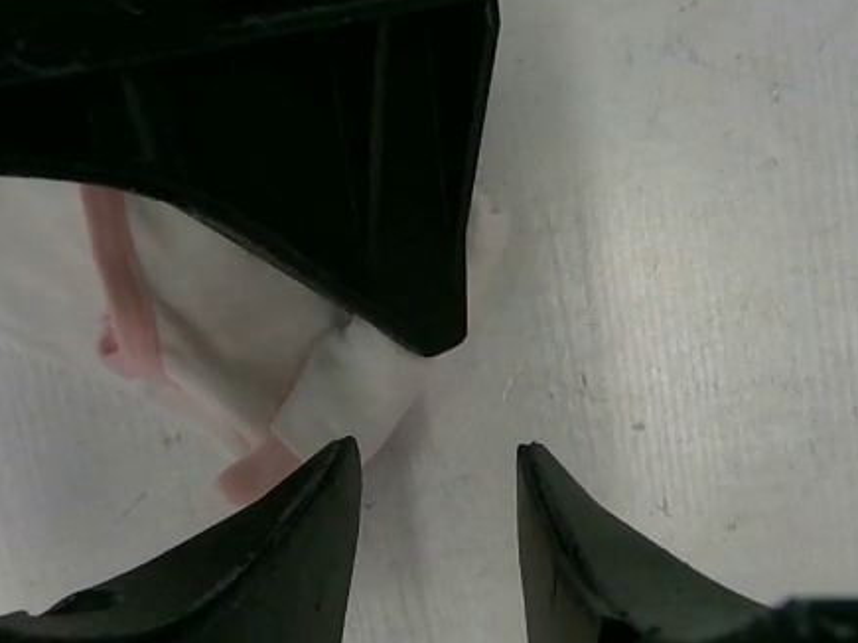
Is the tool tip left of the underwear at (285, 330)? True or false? false
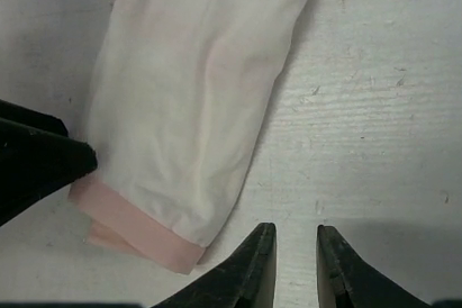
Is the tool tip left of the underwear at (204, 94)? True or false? false
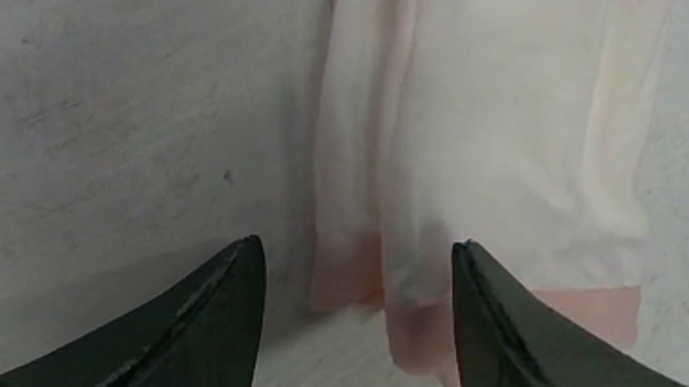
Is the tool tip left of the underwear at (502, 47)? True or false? true
